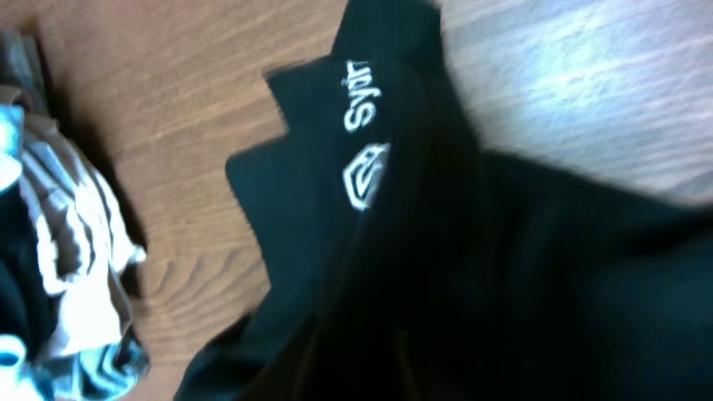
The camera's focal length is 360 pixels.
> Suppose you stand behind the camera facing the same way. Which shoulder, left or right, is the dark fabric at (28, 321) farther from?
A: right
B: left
A: right
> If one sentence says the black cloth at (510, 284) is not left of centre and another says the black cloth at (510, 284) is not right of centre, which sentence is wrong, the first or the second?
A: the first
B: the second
B: the second
